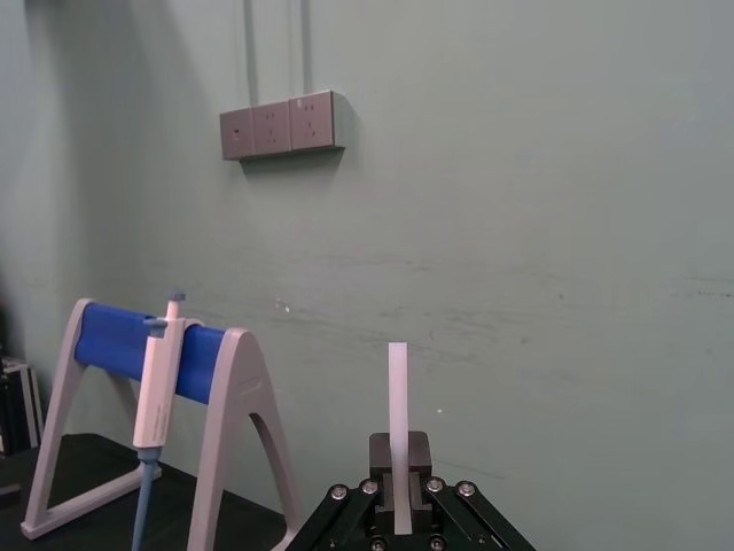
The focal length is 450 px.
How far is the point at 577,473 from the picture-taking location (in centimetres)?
63.2

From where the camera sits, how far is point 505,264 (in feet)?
2.114

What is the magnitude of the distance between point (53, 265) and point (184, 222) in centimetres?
62.0

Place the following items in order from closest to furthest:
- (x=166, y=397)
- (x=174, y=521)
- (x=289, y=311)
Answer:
1. (x=166, y=397)
2. (x=174, y=521)
3. (x=289, y=311)

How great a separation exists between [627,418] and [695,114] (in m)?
0.381

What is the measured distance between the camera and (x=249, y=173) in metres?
0.869

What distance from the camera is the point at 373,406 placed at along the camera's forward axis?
796 millimetres

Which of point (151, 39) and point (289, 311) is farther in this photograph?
point (151, 39)

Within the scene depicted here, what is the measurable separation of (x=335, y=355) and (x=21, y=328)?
127.2cm

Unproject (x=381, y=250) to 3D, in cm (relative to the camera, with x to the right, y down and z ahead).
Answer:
(1.6, -5.3, 74.5)

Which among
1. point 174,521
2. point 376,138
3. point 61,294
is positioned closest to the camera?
point 174,521

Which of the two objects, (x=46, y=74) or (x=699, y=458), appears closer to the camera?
(x=699, y=458)

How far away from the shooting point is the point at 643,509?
595 mm

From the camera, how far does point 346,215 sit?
0.769 m

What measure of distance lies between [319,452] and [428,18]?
772mm

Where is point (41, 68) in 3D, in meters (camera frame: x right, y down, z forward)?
(-0.877, -0.571, 1.191)

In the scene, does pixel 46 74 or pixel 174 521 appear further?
pixel 46 74

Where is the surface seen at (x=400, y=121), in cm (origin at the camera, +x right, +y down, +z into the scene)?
(4.5, -24.9, 69.5)

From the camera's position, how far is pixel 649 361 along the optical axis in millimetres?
568

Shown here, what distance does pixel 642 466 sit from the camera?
589 mm

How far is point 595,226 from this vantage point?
1.898ft

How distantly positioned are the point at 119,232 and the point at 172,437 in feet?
1.723

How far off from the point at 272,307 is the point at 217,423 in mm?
501
